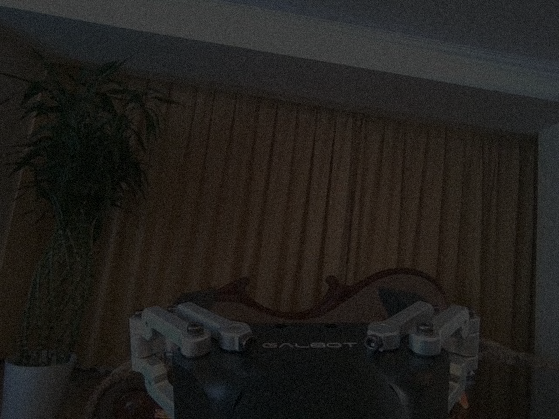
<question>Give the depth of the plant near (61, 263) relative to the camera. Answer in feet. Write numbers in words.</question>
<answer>Seven feet.</answer>
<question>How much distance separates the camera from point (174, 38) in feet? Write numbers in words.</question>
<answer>Seven feet.</answer>
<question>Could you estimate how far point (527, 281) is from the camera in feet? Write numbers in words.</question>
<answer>Nine feet.</answer>
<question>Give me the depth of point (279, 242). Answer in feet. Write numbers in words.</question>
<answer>Nine feet.</answer>
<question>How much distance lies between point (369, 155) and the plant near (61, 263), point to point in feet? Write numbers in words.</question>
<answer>Eight feet.</answer>
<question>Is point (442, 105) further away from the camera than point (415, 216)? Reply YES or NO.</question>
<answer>NO.</answer>
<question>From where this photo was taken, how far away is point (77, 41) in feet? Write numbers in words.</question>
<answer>Seven feet.</answer>
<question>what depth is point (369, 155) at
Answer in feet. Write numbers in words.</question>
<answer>Ten feet.</answer>
